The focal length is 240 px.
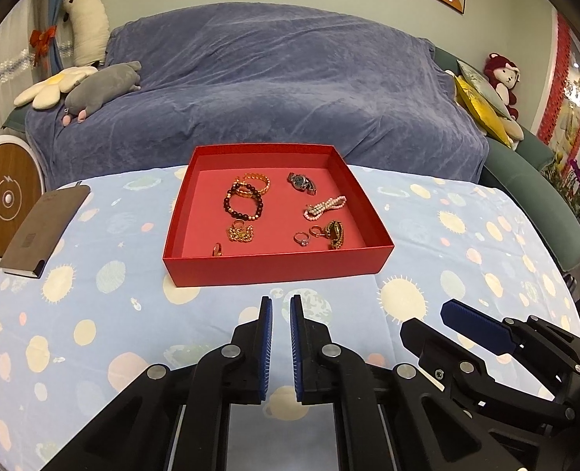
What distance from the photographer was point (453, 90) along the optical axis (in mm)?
1063

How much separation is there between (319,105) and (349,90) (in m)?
0.300

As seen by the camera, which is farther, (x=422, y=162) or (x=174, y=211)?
(x=422, y=162)

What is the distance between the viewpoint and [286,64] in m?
0.943

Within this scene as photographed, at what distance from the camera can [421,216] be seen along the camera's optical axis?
36.9 centimetres

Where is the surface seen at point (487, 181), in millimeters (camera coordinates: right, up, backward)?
(1010, 290, -910)

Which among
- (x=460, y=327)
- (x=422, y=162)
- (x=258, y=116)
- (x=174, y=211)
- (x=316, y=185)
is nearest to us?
(x=460, y=327)

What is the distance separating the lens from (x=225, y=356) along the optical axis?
73 mm

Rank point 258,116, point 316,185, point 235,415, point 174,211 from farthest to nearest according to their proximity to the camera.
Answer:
point 258,116, point 316,185, point 174,211, point 235,415

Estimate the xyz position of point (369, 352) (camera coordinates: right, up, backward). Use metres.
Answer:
(0.079, -0.115, -0.210)

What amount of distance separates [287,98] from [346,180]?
58.4 cm

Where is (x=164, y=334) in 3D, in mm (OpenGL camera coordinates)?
(-123, -97, -201)

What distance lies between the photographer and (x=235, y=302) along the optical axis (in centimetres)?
23.7

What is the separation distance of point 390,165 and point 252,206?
74.7 centimetres

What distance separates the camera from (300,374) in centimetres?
7.2

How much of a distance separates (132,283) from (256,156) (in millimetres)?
281

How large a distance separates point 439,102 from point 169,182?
1.378 metres

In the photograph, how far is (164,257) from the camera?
0.208 m

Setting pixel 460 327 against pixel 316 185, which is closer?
pixel 460 327

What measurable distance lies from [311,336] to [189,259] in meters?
0.157

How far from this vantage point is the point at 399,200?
0.389 metres

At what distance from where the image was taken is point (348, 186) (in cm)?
35.7

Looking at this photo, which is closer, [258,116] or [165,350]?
[165,350]
